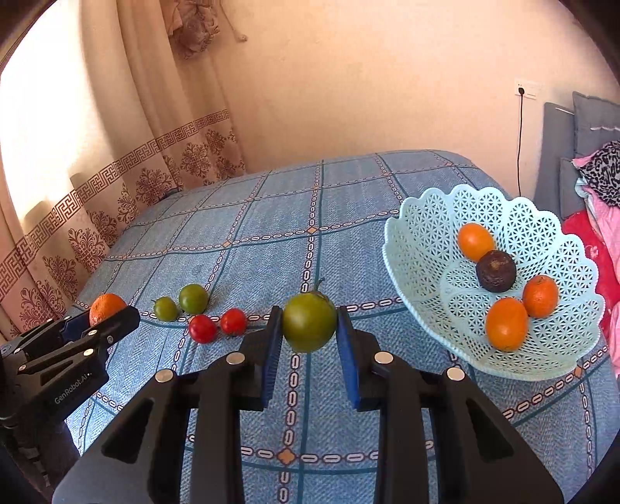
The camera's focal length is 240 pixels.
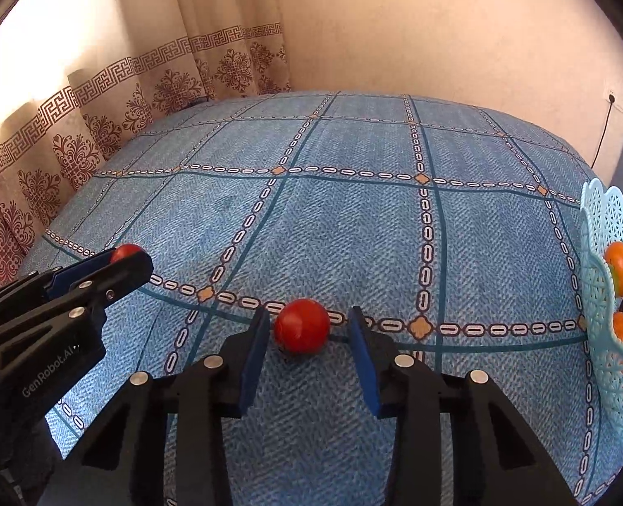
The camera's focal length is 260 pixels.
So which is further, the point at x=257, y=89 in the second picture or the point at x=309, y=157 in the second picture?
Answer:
point at x=257, y=89 in the second picture
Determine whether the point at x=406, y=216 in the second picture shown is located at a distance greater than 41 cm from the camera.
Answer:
no
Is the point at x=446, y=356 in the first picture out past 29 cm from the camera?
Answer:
no
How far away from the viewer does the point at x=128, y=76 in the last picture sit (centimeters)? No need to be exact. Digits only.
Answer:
31
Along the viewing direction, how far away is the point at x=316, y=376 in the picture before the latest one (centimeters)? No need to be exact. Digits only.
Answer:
17
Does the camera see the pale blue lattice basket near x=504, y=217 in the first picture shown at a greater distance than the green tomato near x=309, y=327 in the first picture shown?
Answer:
yes
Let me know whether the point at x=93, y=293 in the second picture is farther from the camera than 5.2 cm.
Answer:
yes
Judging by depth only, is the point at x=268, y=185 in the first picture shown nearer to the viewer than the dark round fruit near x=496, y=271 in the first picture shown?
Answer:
no
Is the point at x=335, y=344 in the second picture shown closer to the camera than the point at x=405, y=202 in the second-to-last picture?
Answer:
yes
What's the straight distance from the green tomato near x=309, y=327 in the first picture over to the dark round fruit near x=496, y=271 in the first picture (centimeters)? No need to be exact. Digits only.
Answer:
17
